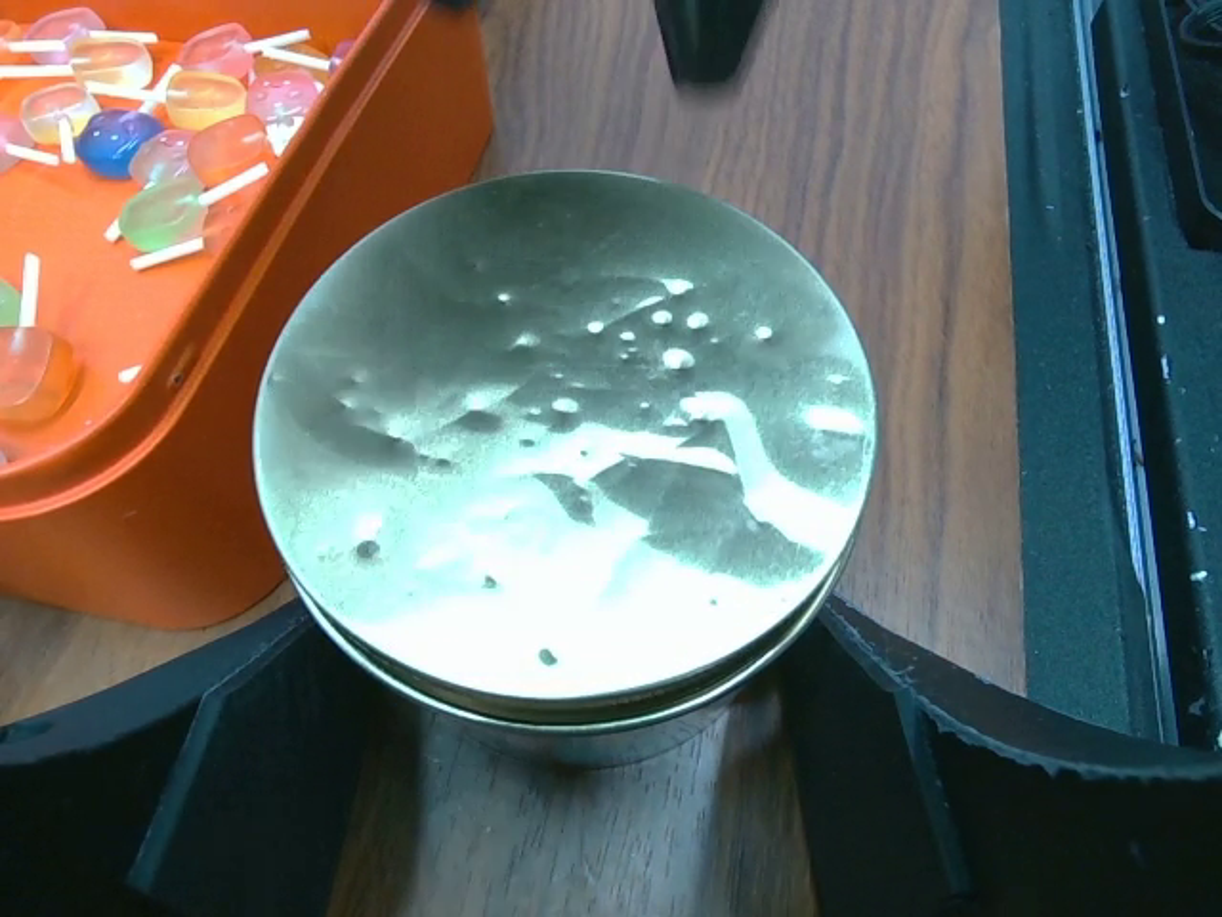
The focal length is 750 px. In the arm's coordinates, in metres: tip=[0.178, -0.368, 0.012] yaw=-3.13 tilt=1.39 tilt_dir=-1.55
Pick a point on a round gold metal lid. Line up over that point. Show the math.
Round gold metal lid: at (566, 419)
Spot straight below the gripper: (582, 587)
Gap right in the image ≈ 0.002 m
Gap up in the image ≈ -0.001 m
Image right, in the arm's axes = (cos(yaw), sin(yaw)) = (cos(-3.13), sin(-3.13)) = (-1.000, -0.012)
Image up, in the arm's axes = (-sin(yaw), cos(yaw)) = (0.012, -1.000)
Move = gap right × image right + gap up × image up = 0.002 × (-1.000, -0.012) + (-0.001) × (0.012, -1.000) = (-0.002, 0.001) m
Goal = tip + move = (0.178, -0.368) + (-0.002, 0.001) = (0.176, -0.367) m
Length of the move = √((-0.002)² + 0.001²) = 0.002 m
Lined up already (within 0.02 m)? 0.002 < 0.02, so yes
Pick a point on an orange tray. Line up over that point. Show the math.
Orange tray: at (128, 507)
Spot straight below the gripper: (582, 587)
Gap right in the image ≈ -0.067 m
Gap up in the image ≈ -0.003 m
Image right, in the arm's axes = (cos(yaw), sin(yaw)) = (cos(-3.13), sin(-3.13)) = (-1.000, -0.012)
Image up, in the arm's axes = (-sin(yaw), cos(yaw)) = (0.012, -1.000)
Move = gap right × image right + gap up × image up = -0.067 × (-1.000, -0.012) + (-0.003) × (0.012, -1.000) = (0.067, 0.004) m
Goal = tip + move = (0.178, -0.368) + (0.067, 0.004) = (0.245, -0.364) m
Length of the move = √(0.067² + 0.004²) = 0.067 m
Lined up already (within 0.02 m)? 0.067 ≥ 0.02, so no
